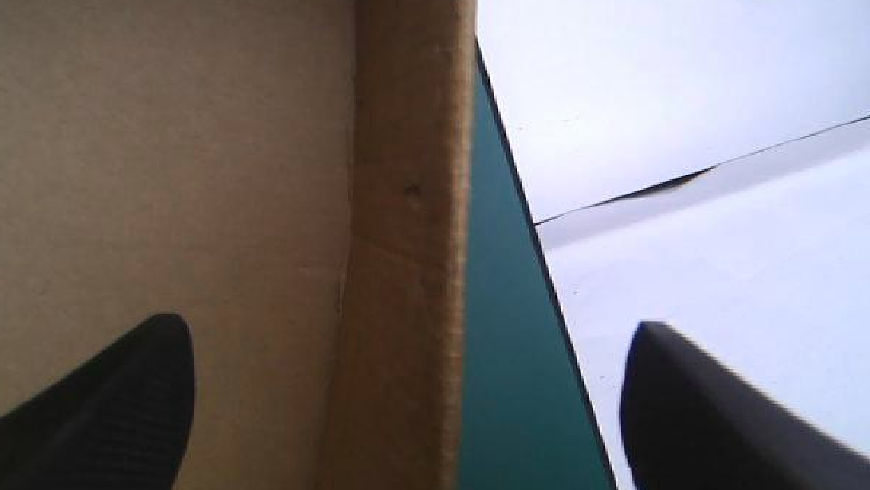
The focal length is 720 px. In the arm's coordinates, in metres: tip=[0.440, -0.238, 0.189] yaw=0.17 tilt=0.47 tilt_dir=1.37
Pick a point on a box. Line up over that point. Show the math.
Box: at (204, 114)
Spot straight below the gripper: (342, 303)
Gap right in the image ≈ -0.045 m
Gap up in the image ≈ 0.058 m
Image right, in the arm's axes = (cos(yaw), sin(yaw)) = (cos(0.17), sin(0.17)) = (0.986, 0.169)
Image up, in the arm's axes = (-sin(yaw), cos(yaw)) = (-0.169, 0.986)
Move = gap right * image right + gap up * image up = -0.045 * (0.986, 0.169) + 0.058 * (-0.169, 0.986) = (-0.054, 0.050) m
Goal = tip + move = (0.440, -0.238) + (-0.054, 0.050) = (0.386, -0.188) m
Distance to move = sqrt((-0.054)^2 + 0.050^2) = 0.074 m
Lined up before moving (within 0.02 m)? 0.074 >= 0.02, so no
